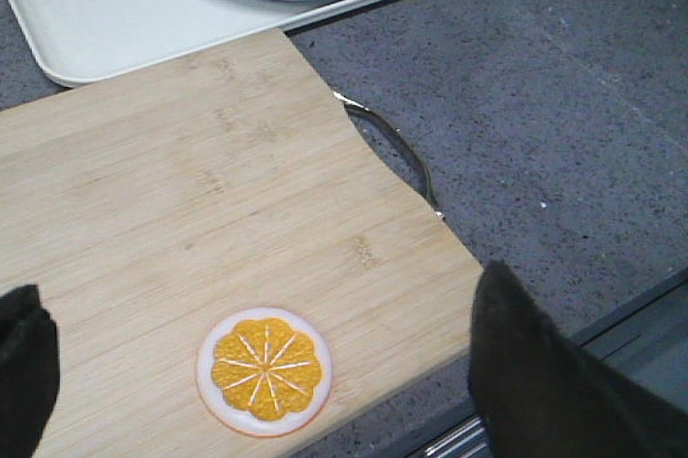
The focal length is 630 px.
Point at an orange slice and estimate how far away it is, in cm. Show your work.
Position in the image: (264, 369)
Endpoints: (197, 372), (331, 372)
Apparent size = 331 - 197 = 134 px
Real size ≈ 5.8 cm
Depth = focal length · real size / apparent size = 630 · 5.8 / 134 = 27.3 cm
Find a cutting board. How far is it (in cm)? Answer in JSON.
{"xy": [127, 229], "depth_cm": 31.6}
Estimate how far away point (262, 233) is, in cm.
31.8
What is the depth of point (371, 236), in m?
0.320
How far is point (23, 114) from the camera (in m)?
0.360
